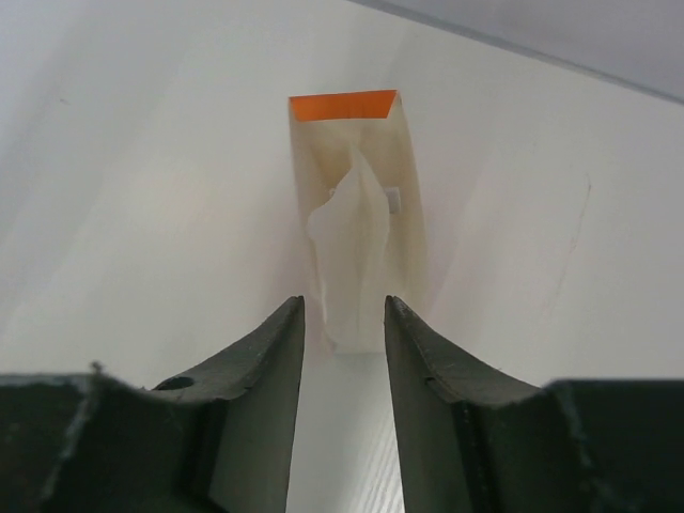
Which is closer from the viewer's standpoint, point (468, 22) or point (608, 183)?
point (608, 183)

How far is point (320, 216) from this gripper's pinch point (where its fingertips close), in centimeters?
6.4

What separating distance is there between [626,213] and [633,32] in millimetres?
131

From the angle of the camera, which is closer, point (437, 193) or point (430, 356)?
point (430, 356)

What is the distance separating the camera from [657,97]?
334mm

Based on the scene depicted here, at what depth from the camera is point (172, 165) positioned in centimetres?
33.4

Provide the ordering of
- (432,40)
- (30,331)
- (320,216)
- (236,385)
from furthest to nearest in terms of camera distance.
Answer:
(432,40)
(30,331)
(320,216)
(236,385)

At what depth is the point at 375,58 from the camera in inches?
13.73

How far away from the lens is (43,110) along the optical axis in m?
0.348

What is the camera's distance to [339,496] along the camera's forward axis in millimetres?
278

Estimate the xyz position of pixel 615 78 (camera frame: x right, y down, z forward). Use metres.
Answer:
(0.220, -0.148, 0.340)

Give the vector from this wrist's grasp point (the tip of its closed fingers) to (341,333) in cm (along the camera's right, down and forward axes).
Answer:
(-0.2, 3.1, 11.5)

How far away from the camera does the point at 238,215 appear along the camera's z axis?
1.059ft

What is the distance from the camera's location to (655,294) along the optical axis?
0.301 m

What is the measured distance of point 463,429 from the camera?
0.171ft

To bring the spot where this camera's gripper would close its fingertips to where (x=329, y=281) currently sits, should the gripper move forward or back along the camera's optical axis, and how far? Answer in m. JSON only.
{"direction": "forward", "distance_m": 0.066}

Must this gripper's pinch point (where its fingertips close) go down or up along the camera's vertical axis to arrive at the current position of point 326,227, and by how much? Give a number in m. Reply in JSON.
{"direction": "up", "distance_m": 0.032}

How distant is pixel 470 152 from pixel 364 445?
0.760 feet

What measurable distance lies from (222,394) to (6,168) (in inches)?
15.22

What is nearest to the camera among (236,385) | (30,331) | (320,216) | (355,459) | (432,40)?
(236,385)

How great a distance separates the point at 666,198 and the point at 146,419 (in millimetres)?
386

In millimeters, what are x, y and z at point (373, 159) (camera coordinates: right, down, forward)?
(13, -47, 197)

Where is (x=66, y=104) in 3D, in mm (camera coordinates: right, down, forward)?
(-237, -131, 349)

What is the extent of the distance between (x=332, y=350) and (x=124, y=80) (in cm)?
28.6

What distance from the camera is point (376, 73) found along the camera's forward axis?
346mm

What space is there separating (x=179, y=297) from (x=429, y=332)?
0.824 feet

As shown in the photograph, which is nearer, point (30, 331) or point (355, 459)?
point (355, 459)
